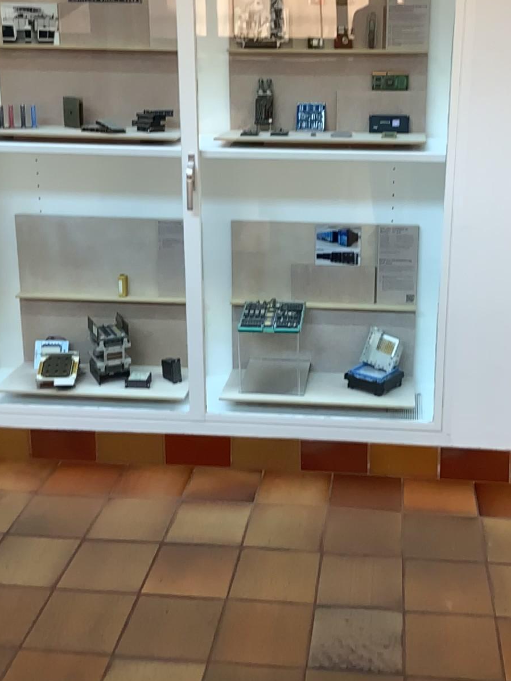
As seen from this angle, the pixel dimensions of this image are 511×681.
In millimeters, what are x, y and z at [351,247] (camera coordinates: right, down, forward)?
(359, -349, 3368)

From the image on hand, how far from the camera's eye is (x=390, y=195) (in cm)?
331

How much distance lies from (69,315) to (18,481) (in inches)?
27.3

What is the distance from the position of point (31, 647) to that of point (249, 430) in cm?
108

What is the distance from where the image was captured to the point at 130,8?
3.16 meters

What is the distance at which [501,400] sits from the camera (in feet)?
10.2

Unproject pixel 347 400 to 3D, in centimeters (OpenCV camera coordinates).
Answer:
(34, 22, 338)

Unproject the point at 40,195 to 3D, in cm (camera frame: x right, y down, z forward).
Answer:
(-82, -55, 349)

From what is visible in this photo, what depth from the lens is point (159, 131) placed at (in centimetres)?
316

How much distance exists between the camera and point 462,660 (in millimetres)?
2372

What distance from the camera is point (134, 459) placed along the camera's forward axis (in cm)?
337

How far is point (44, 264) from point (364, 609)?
1.81 meters

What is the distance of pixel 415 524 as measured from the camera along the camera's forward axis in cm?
297

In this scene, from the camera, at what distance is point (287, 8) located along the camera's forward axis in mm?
3092

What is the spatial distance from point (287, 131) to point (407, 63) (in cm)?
48

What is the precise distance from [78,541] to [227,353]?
0.93 m

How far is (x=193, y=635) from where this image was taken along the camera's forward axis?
2.50 metres
